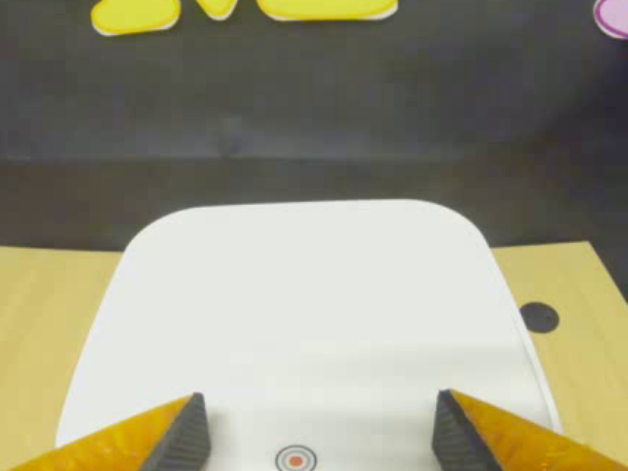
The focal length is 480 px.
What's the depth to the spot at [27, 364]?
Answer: 49.3 centimeters
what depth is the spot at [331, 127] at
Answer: 51.4 centimeters
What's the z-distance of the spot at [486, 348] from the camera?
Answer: 19.3 centimeters
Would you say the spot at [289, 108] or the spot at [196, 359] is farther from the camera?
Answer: the spot at [289, 108]
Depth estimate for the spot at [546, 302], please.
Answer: 55.4 centimeters
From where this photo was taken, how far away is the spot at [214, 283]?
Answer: 23.5 centimeters
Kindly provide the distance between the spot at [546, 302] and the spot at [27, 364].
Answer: 66.8 centimeters
